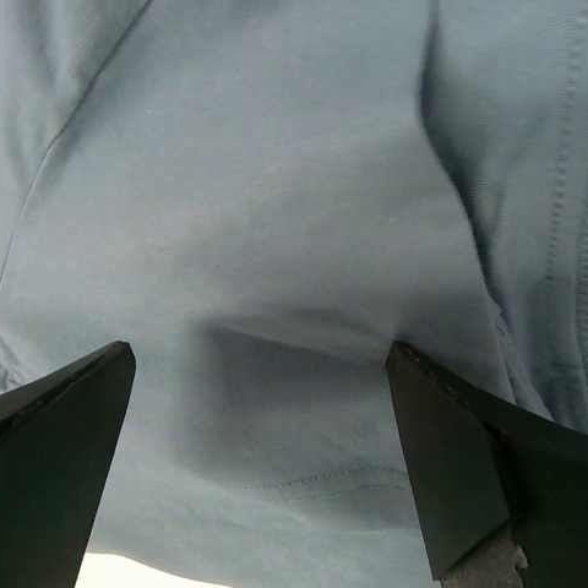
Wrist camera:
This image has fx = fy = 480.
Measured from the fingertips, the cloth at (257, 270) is 2.6 centimetres away.
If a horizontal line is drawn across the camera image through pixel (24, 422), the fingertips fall above it.
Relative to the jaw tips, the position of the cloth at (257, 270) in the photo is higher.
